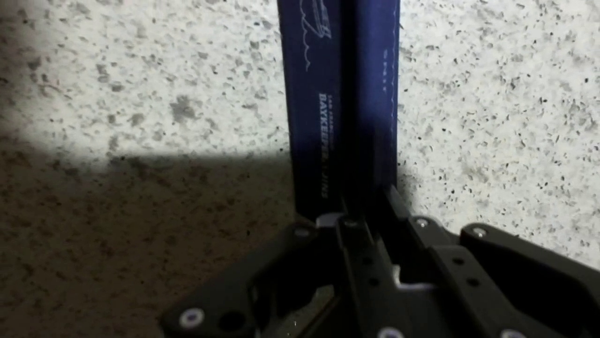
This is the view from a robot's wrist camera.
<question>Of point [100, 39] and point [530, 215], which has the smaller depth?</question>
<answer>point [100, 39]</answer>
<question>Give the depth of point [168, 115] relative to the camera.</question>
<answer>0.195 m</answer>
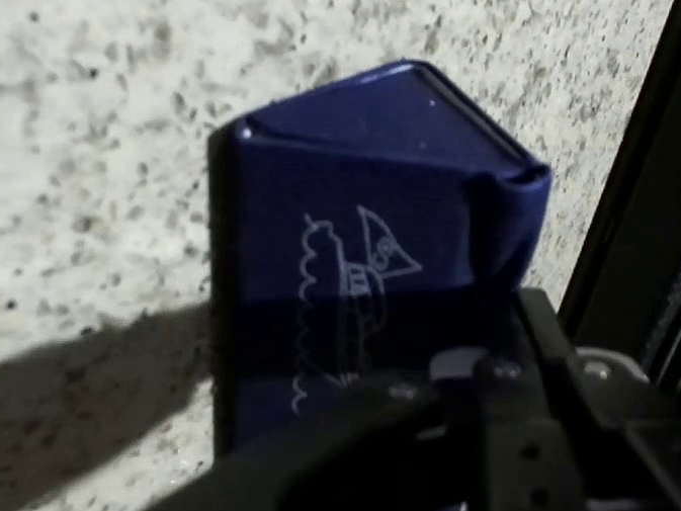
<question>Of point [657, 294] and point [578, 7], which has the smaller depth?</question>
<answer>point [578, 7]</answer>
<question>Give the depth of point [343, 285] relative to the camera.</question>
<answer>0.164 m</answer>
